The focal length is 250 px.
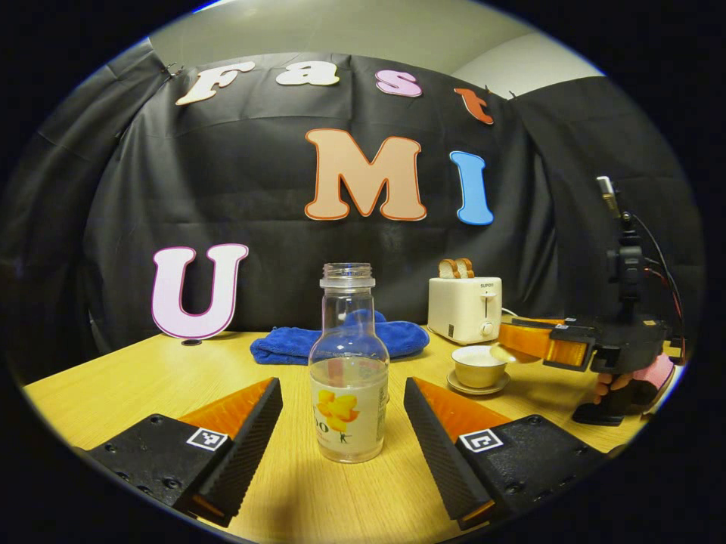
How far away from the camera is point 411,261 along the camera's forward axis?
659 mm

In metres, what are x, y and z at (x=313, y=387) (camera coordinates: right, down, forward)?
(-0.032, 0.088, 0.144)

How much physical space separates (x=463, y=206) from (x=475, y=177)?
0.150 metres

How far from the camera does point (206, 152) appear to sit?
52.9 cm

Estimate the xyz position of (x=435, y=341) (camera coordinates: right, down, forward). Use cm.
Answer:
(16.7, 17.7, 50.8)

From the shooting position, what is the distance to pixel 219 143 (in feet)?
1.756

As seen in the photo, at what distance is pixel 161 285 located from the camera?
47.0 cm

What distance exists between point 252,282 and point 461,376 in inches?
21.30

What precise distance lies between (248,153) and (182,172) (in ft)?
0.727

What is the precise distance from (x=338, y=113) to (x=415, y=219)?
450 millimetres

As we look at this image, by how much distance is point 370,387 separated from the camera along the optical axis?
0.457ft

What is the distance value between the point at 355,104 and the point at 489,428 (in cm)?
88.9

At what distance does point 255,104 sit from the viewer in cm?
54.8

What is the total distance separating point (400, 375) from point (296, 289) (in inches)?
14.87

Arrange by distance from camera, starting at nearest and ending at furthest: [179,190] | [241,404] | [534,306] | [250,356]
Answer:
[241,404]
[250,356]
[179,190]
[534,306]

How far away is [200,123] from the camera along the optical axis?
1.689 ft

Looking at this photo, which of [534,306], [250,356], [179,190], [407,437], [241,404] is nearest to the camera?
[241,404]

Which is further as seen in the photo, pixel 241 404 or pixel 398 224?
pixel 398 224

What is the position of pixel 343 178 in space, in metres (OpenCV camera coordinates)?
(-0.048, -0.287, 0.609)

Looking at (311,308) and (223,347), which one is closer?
(223,347)

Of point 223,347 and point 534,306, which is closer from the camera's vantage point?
point 223,347

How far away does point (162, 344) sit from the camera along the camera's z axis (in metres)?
0.390

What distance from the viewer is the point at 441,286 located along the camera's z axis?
55.5cm
